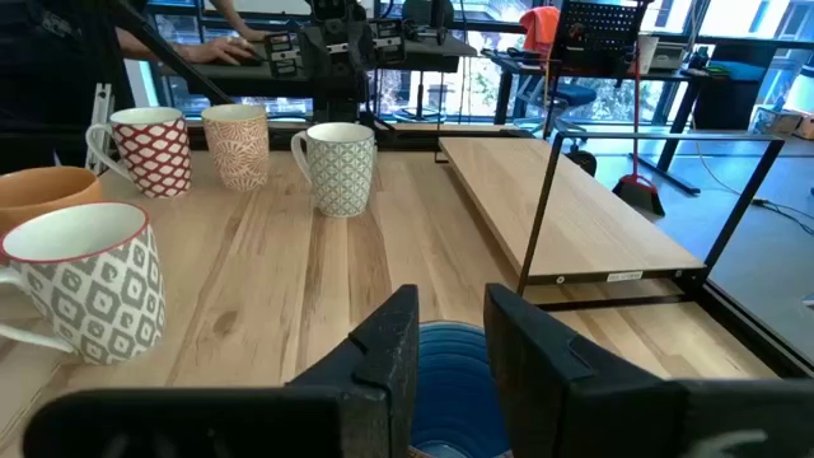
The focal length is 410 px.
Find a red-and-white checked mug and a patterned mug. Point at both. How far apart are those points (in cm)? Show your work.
Red-and-white checked mug: at (145, 129), depth ≈ 49.7 cm
Patterned mug: at (64, 271), depth ≈ 26.2 cm
Offset in the image plane ≈ 18.0 cm
Depth offset = 49.7 - 26.2 = 23.5 cm
Straight-line distance = √(offset in the image plane² + depth offset²) = √(18.0² + 23.5²) = 29.6 cm
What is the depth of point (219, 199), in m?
0.567
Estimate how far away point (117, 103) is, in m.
0.664
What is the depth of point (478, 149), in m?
0.681
